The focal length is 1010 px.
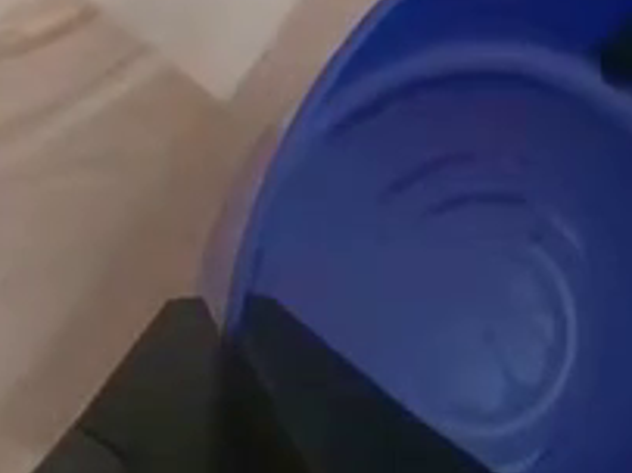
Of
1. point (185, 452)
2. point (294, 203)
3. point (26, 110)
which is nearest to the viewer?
point (185, 452)

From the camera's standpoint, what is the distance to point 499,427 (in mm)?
147

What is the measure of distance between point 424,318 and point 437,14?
41mm

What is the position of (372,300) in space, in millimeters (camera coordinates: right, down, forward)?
(7, 8, 139)

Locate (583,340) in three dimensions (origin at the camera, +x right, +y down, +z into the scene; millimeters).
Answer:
(36, 14, 153)

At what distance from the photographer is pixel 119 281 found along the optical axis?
7.28 inches

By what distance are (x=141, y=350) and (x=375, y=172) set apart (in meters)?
0.057

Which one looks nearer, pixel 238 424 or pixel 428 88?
pixel 238 424

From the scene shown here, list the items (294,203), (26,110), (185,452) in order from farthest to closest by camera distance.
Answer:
(26,110), (294,203), (185,452)

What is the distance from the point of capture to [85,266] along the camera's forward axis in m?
0.183

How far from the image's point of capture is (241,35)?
21.0 cm

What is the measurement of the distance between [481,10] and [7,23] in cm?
9.7

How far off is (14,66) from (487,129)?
9.2 cm

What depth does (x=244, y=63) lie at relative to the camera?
20.8 centimetres

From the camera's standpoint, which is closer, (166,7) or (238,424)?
(238,424)

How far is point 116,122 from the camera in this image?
193mm

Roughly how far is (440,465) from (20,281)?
0.120 metres

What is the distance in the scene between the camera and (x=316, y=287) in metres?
0.135

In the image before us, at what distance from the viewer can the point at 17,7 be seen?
0.190 m

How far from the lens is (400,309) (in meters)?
0.141

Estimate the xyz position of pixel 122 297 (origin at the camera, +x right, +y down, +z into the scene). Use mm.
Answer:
(-35, 11, 184)

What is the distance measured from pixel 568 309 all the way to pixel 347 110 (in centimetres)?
4.5
